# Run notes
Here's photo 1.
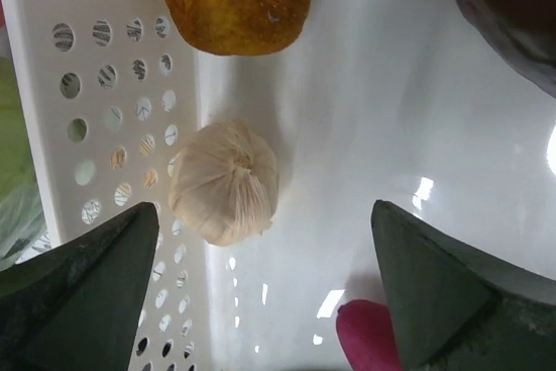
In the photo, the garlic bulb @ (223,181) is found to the left of the gripper.
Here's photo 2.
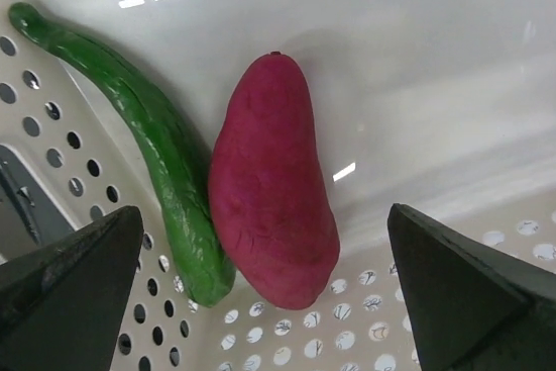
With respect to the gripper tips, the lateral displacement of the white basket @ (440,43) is 2.8 inches right.
